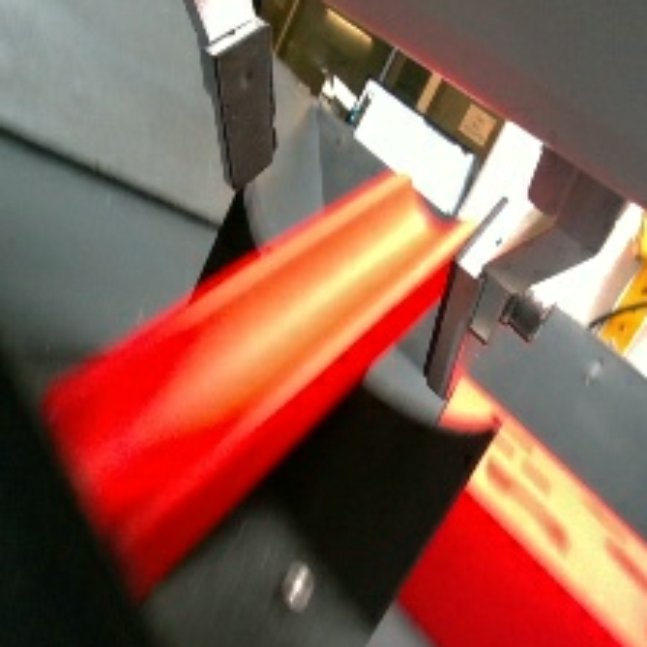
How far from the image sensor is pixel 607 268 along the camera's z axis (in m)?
0.598

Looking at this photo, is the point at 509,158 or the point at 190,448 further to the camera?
the point at 509,158

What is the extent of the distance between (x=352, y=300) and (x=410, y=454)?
4.2 cm

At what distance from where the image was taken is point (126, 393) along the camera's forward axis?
4.42 inches

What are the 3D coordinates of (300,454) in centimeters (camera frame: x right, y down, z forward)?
(-0.8, 3.6, 16.4)

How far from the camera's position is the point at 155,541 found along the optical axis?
10.1 centimetres

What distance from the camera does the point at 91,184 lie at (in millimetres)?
306

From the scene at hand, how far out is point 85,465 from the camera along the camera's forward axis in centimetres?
10.2

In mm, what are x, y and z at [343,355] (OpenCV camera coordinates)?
(6, 7, 132)

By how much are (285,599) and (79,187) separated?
25.2 cm

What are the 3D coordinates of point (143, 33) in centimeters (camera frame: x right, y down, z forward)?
(-15.0, -18.1, 37.7)

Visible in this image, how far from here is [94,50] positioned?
0.328 meters

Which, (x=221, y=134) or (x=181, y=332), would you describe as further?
(x=221, y=134)

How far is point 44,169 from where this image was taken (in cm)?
27.6

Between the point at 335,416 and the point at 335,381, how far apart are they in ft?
0.084

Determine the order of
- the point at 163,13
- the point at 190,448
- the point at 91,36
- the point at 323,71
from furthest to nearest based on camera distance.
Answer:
the point at 323,71
the point at 163,13
the point at 91,36
the point at 190,448

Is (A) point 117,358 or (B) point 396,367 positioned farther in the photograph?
(B) point 396,367

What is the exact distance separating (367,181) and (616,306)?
33.9cm

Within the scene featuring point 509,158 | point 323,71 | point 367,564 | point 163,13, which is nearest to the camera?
point 367,564

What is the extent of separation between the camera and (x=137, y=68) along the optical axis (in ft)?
1.193

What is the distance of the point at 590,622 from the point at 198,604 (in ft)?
0.449

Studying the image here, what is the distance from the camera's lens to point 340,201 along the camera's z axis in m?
0.646

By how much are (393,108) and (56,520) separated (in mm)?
2624
